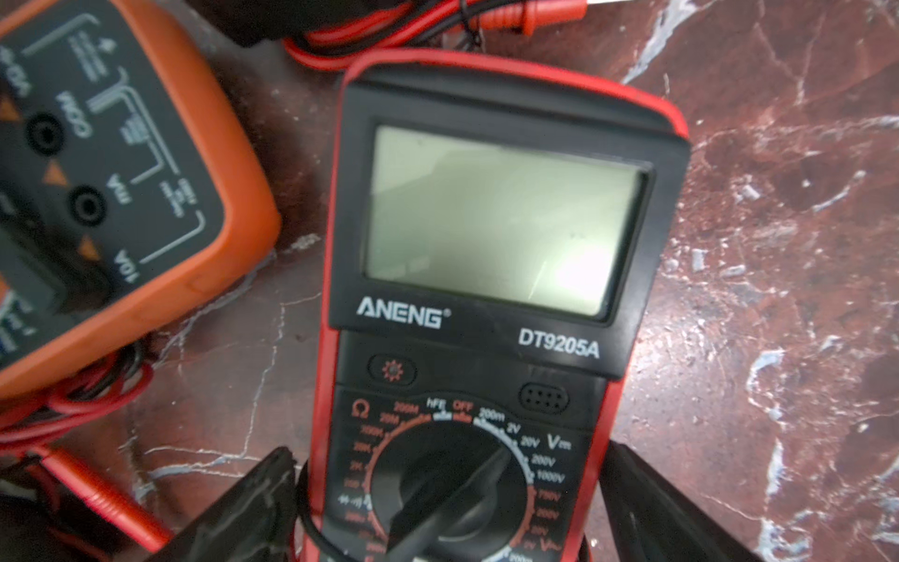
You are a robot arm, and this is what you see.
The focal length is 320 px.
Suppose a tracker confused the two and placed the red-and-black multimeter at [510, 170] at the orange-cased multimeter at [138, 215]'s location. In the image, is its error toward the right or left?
left
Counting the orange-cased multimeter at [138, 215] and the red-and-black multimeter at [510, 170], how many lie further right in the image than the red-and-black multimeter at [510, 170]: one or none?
none
